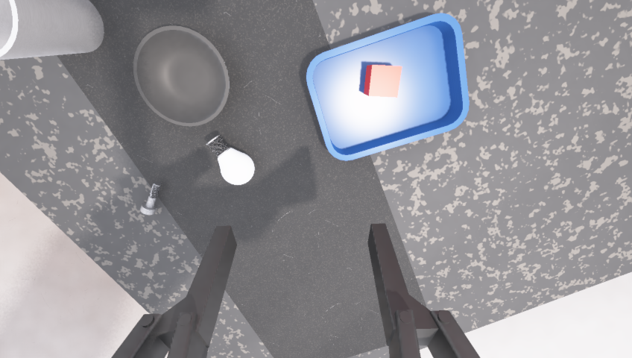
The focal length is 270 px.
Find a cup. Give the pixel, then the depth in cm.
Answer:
[48,27], 18.9 cm

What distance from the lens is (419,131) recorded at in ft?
0.867

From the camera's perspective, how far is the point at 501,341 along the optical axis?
1.553 ft

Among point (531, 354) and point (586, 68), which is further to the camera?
point (531, 354)

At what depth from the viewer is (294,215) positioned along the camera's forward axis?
12.52 inches

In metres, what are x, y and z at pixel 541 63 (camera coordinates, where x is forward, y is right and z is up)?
(0.259, 0.216, 0.111)

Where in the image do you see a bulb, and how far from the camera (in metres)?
[232, 162], 0.262 metres

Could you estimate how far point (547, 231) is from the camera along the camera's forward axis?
32.9 cm

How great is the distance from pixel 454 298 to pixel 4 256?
2.450 ft

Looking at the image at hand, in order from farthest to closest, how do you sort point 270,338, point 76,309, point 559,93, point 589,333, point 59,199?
1. point 76,309
2. point 589,333
3. point 270,338
4. point 59,199
5. point 559,93

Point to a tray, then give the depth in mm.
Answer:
(419, 92), 265 mm

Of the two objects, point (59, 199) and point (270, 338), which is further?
point (270, 338)

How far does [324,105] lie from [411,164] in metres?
0.115

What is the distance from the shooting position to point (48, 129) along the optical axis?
0.279 meters

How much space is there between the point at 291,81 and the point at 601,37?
29.2 centimetres

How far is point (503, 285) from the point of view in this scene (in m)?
0.359

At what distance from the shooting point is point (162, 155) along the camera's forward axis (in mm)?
290

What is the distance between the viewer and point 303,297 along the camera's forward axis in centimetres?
36.4

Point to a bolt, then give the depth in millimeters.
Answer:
[151,200], 297 millimeters

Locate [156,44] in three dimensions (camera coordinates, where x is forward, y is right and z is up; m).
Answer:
(0.235, -0.139, 0.117)

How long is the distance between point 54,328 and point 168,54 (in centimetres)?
57.0

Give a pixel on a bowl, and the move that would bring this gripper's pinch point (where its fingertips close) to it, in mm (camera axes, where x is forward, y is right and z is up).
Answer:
(181, 75), offset (105, -120, 130)

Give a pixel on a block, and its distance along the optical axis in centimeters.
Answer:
(382,80), 23.7 centimeters
